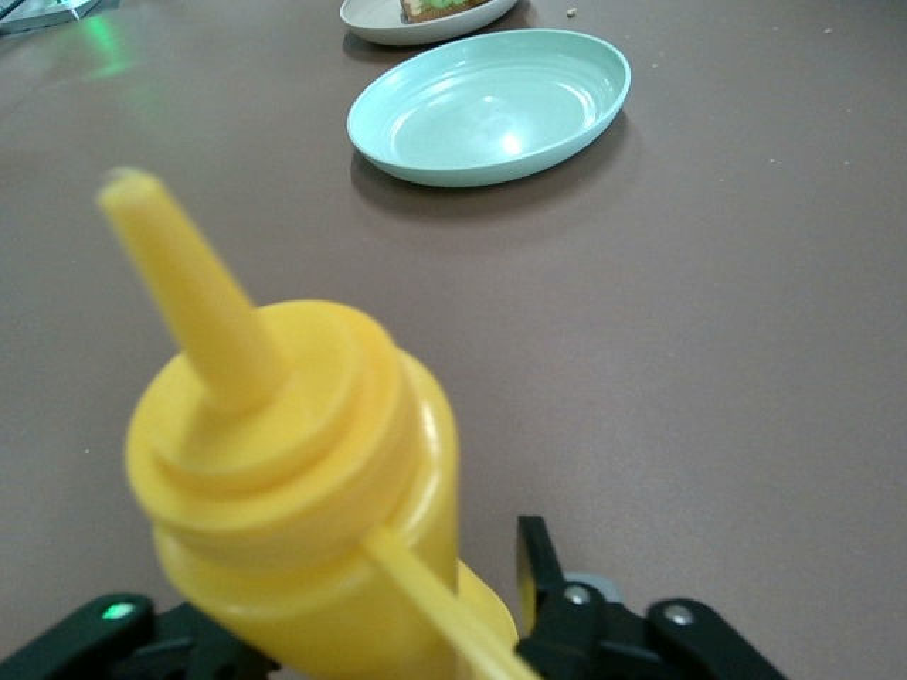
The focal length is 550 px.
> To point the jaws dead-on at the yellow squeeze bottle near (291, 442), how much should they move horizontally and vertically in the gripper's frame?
Left by 0.9 cm, up by 5.9 cm
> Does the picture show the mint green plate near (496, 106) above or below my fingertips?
Above
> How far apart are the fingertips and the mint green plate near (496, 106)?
~33.9 cm
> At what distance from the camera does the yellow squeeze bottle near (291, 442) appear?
~6.3 cm
